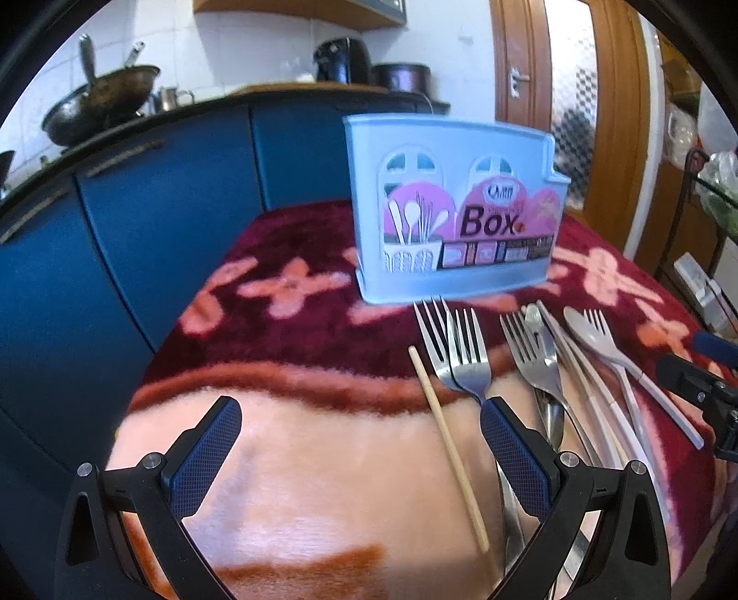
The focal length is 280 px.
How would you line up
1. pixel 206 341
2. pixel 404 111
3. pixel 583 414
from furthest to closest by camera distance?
pixel 404 111 → pixel 206 341 → pixel 583 414

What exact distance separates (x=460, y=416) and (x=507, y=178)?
0.527 feet

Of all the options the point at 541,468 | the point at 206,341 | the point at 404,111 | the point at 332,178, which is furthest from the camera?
the point at 404,111

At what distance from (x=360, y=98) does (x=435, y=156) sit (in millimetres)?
798

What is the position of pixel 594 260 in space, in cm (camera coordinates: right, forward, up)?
(29.4, 26.9, 7.1)

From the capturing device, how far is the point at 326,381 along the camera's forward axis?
157 millimetres

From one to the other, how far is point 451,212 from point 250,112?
1.804 feet

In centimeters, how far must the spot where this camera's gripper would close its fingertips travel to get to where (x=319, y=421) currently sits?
2.9

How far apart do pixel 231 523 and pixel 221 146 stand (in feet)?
1.97

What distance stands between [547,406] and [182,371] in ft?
0.74

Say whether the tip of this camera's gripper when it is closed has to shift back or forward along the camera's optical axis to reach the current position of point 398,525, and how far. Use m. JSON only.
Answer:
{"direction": "back", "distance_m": 0.037}

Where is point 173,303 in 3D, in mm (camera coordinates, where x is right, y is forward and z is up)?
(-382, 482, 25)

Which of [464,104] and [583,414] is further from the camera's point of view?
[464,104]

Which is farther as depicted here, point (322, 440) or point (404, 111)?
point (404, 111)

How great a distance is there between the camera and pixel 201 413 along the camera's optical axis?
137 millimetres

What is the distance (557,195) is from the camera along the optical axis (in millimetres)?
182

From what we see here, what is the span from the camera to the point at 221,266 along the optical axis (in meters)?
0.30

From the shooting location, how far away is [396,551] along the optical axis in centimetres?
8.5

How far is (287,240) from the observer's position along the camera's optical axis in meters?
0.33

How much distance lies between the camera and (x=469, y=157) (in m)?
0.16

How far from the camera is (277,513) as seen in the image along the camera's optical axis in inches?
3.88

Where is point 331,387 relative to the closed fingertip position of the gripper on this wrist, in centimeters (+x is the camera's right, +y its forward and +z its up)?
(-1.7, 2.2, -0.5)

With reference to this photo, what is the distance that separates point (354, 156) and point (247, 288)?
0.16m

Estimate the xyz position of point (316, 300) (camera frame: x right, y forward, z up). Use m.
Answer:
(-0.038, 0.231, 0.013)

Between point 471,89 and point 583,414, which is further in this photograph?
point 471,89

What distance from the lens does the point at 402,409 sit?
14.0cm

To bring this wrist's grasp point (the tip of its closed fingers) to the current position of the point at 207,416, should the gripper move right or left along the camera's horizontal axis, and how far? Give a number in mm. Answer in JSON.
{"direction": "left", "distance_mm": 56}
